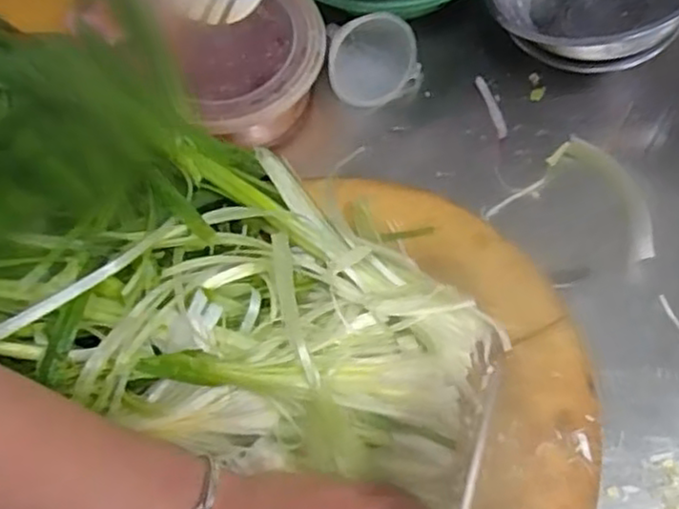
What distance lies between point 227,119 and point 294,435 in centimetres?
26.3

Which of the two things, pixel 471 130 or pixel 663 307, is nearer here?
pixel 663 307

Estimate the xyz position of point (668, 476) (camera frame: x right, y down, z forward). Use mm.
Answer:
(229, 155, 472)

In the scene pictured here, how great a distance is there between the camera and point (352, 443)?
1.375 ft

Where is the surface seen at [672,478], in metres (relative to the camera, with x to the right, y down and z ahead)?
(0.232, 0.156, 0.471)

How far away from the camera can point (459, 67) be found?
66.3cm

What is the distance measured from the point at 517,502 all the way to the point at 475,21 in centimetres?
43.6

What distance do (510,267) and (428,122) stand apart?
21.0 centimetres

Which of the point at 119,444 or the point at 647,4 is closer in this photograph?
the point at 119,444

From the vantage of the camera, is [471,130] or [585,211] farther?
[471,130]

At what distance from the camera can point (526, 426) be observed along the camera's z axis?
45.0 cm

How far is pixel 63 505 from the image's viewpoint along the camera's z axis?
351mm

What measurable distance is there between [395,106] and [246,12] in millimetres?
164

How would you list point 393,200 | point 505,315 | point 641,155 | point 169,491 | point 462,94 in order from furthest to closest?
point 462,94 > point 641,155 > point 393,200 > point 505,315 > point 169,491

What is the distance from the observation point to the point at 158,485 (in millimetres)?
369

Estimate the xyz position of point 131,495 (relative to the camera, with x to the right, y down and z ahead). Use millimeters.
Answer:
(-98, 115, 362)

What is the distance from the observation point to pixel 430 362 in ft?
1.44

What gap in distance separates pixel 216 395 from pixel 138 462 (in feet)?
0.19

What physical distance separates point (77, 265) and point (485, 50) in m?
0.41

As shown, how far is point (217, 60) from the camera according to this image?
61.4 centimetres

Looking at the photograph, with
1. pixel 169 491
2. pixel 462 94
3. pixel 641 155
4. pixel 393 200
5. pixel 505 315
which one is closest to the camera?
pixel 169 491

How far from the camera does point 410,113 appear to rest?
2.193 feet

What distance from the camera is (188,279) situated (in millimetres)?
448
